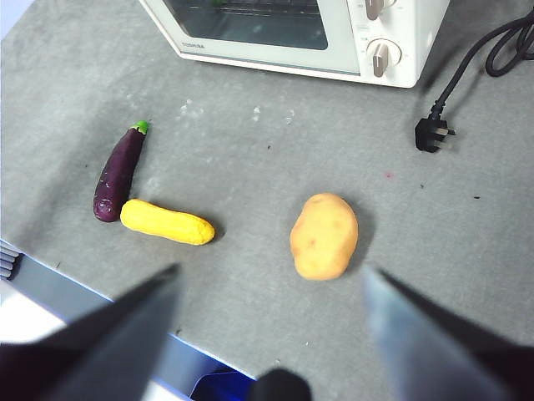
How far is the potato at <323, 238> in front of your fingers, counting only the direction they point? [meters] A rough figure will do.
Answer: That'd be 0.21 meters.
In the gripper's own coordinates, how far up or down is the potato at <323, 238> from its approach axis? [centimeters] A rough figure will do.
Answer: It's 9 centimeters down.
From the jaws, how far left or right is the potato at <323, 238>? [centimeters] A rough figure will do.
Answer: Should be 5 centimeters right.
